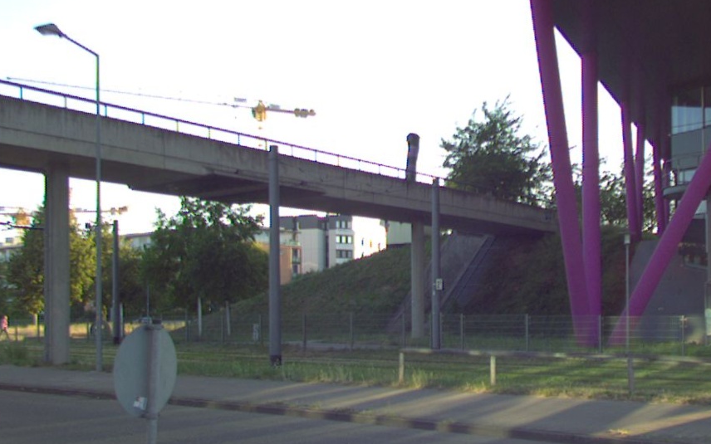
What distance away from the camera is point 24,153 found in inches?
929

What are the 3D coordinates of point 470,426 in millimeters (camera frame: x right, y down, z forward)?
(1586, 2744, 11150)

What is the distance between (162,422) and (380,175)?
2345 centimetres

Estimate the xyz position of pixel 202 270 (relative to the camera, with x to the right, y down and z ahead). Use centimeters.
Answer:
(-759, 242, 4166)

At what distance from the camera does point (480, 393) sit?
49.4 feet

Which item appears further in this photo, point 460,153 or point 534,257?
point 460,153

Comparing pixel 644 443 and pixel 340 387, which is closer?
pixel 644 443

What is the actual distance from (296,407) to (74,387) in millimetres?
6904

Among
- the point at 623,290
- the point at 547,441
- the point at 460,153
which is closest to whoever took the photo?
the point at 547,441

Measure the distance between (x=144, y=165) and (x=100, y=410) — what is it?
12864mm

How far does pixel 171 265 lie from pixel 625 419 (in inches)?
1404

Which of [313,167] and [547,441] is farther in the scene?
[313,167]

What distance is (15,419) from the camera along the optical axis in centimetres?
1272

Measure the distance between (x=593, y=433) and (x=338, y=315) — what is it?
3782 centimetres

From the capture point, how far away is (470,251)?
5228 centimetres

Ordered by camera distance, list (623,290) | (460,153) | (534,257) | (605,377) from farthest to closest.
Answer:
(460,153) → (534,257) → (623,290) → (605,377)

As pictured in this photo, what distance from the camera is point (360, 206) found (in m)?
34.8

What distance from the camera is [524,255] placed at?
45.4 metres

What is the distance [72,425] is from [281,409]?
323cm

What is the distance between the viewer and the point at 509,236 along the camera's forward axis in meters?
47.7

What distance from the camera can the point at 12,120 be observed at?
901 inches

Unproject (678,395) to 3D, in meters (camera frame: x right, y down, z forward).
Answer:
(5.87, 3.05, 14.62)

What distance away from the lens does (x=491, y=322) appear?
4011 cm
